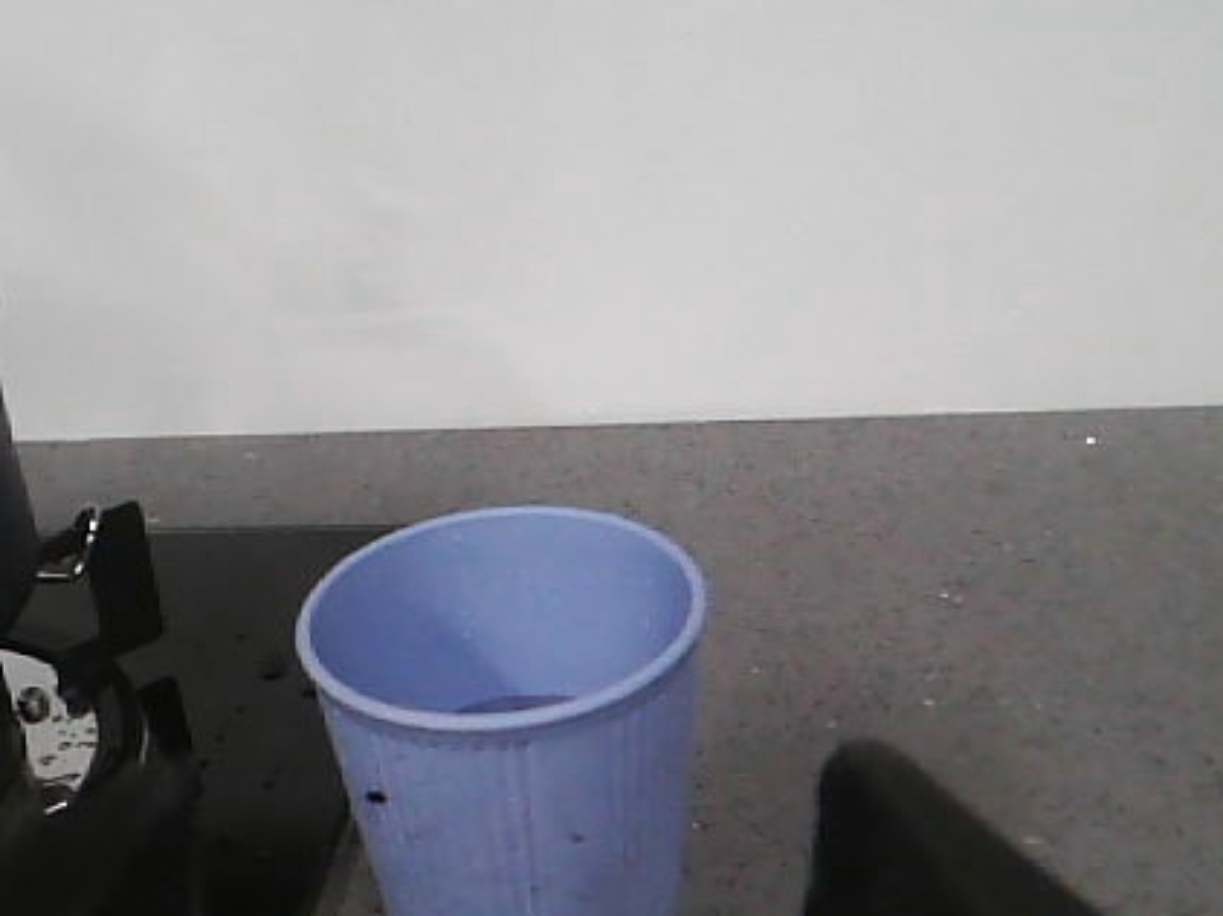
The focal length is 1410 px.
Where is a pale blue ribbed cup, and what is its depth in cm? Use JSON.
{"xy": [497, 656], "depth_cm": 33.2}
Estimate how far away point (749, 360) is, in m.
0.62
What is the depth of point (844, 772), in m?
0.11
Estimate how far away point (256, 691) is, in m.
0.45
